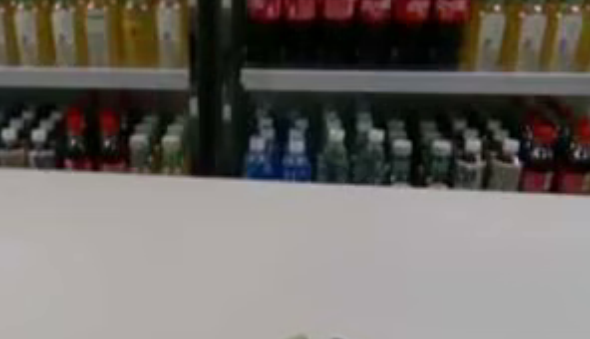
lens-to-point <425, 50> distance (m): 1.36
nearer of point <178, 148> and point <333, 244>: point <333, 244>
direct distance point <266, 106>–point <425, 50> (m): 0.39
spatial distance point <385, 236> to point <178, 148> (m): 0.90
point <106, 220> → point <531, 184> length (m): 1.06
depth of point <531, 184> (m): 1.41
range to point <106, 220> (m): 0.56
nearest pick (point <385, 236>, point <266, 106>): point <385, 236>
